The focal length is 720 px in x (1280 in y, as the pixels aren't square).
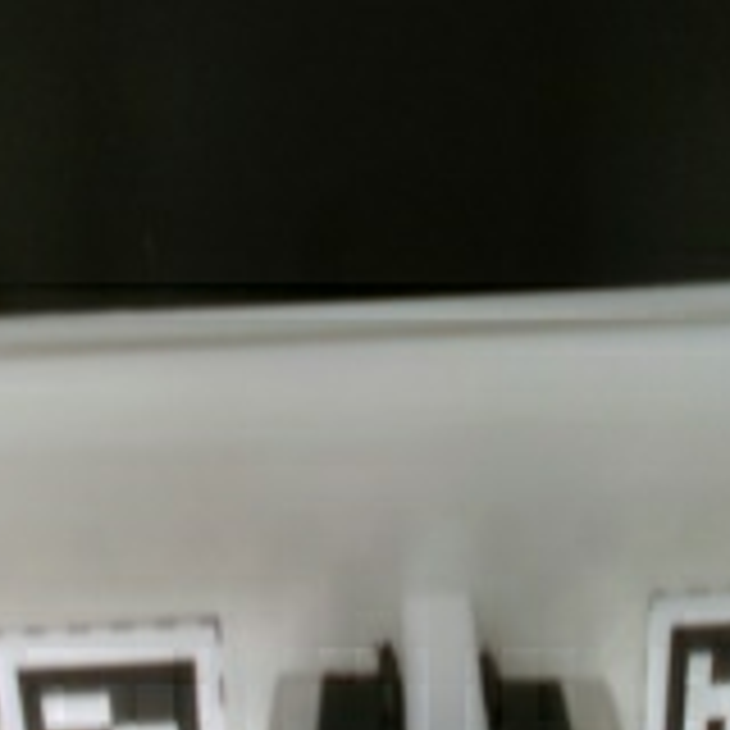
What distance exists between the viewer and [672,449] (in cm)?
11.0

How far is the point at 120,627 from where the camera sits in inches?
4.61

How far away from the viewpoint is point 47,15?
13.3 cm

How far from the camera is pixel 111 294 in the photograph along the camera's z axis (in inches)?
5.55

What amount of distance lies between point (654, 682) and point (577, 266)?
50 millimetres

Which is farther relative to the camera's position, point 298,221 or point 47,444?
point 298,221

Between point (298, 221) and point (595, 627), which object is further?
point (298, 221)

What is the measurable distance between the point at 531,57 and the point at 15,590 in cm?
10.5

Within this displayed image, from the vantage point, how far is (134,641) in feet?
0.385

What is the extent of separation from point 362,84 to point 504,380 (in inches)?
1.92

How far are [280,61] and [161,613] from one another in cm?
6.0

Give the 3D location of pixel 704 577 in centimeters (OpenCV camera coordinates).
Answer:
(5.4, 1.9, 11.4)

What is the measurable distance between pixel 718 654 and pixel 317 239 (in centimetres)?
8.3

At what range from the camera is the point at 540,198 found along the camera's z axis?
5.64 inches

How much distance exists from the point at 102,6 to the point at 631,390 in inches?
3.93

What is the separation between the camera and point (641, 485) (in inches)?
4.37

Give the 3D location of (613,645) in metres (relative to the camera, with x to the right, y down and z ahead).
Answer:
(0.041, 0.026, 0.116)

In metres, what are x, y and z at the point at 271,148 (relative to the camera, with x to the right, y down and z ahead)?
(-0.018, -0.023, 0.139)

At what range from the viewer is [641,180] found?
0.144m

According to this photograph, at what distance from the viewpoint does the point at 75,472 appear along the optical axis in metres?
0.112

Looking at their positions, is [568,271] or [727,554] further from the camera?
[568,271]
